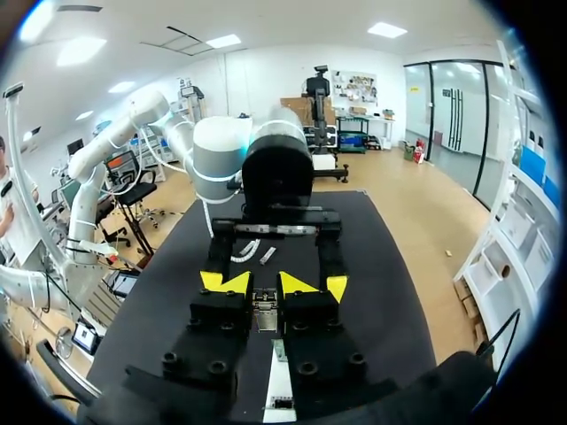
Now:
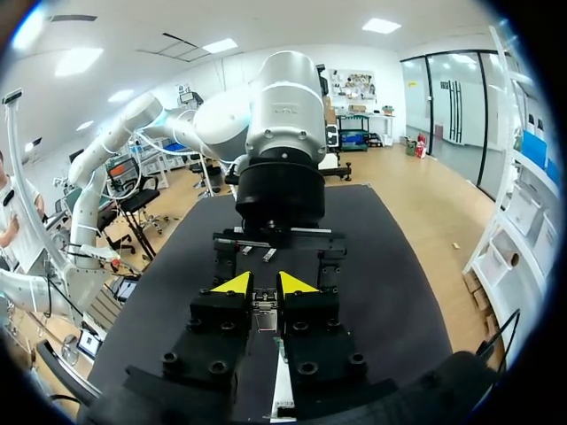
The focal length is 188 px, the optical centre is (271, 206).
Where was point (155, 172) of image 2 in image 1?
[152, 164]
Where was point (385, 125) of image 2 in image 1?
[385, 128]
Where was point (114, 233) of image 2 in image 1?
[110, 225]
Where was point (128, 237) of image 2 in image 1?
[123, 230]
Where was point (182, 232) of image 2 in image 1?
[179, 231]
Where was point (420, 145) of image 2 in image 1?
[418, 150]
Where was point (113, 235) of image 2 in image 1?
[109, 227]
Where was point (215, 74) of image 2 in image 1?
[217, 69]
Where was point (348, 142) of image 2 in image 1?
[347, 144]
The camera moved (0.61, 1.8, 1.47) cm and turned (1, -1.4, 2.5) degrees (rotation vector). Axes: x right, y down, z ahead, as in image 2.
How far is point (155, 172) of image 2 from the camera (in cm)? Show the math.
In image 1: (152, 164)
Lens distortion: too large to triangulate
Depth ~ 394.9 cm
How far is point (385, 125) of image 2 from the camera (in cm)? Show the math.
In image 1: (385, 128)
Lens distortion: too large to triangulate
Depth ~ 331.7 cm
